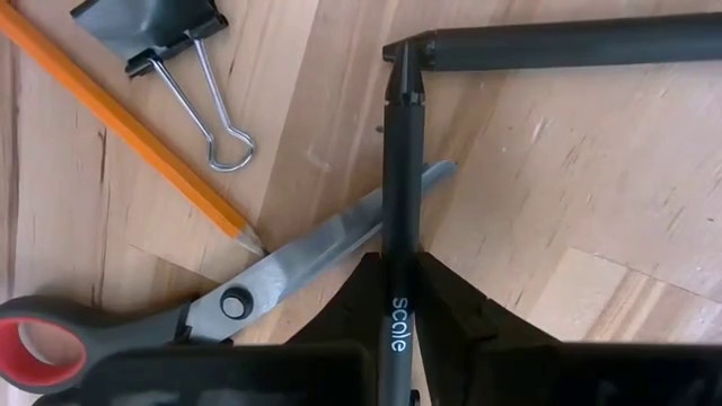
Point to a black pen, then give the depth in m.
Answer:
[402, 169], 0.091 m

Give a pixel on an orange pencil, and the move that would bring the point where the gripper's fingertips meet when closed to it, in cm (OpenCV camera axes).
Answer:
(124, 124), offset (-8.3, -4.2, -0.1)

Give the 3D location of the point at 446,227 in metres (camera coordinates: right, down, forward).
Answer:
(0.022, 0.006, 0.104)

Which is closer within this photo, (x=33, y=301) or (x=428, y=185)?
(x=428, y=185)

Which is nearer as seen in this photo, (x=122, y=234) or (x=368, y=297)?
(x=368, y=297)

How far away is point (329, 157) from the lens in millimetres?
104

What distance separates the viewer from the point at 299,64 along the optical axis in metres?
0.10

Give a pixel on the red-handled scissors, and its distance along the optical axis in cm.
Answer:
(282, 271), 11.1 cm

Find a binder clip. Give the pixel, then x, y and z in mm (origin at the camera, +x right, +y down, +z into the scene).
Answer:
(169, 41), at (-55, -45, 101)

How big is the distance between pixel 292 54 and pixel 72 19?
68mm

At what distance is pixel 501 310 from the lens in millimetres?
69

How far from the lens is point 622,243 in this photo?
0.10 meters

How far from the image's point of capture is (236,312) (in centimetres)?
11.6

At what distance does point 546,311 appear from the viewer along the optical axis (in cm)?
10.6

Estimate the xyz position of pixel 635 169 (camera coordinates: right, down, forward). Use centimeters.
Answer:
(6.8, -0.9, 9.2)

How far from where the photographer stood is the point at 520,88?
92 millimetres

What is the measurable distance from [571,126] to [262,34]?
0.277 ft

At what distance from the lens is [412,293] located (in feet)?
0.31

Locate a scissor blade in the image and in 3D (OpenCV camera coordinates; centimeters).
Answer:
[337, 239], at (-0.9, 1.0, 10.6)

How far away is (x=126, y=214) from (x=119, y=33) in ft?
0.18

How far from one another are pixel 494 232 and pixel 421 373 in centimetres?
5.1
